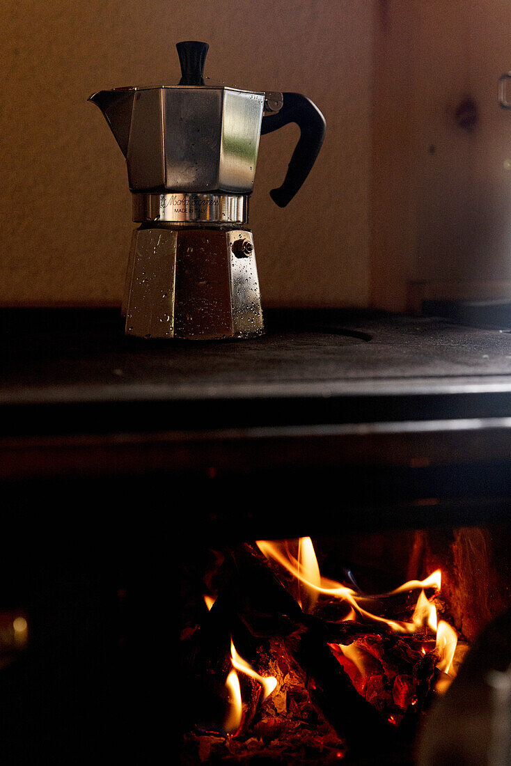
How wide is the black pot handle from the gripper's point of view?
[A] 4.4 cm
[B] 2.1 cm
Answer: [A] 4.4 cm
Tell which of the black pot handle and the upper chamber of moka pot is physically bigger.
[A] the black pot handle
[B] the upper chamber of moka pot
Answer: [B] the upper chamber of moka pot
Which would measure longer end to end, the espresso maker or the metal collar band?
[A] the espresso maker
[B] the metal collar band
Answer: [A] the espresso maker
